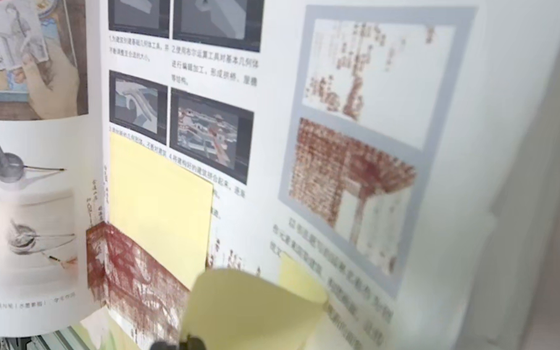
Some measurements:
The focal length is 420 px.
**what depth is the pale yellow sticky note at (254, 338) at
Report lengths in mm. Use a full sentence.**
The distance between the lens and the pale yellow sticky note at (254, 338) is 127 mm.

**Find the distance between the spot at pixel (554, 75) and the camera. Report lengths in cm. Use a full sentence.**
The range from the camera to the spot at pixel (554, 75) is 10.0 cm.

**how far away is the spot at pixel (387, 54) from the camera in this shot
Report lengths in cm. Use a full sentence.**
In camera coordinates, the spot at pixel (387, 54) has a depth of 11.6 cm.

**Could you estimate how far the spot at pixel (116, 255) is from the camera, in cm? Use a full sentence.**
Along the camera's viewing axis, the spot at pixel (116, 255) is 22.7 cm out.

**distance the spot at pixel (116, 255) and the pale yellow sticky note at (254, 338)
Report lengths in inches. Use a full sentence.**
Measured in 3D, the distance from the spot at pixel (116, 255) to the pale yellow sticky note at (254, 338) is 5.1 in.

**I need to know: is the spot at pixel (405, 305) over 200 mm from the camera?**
No

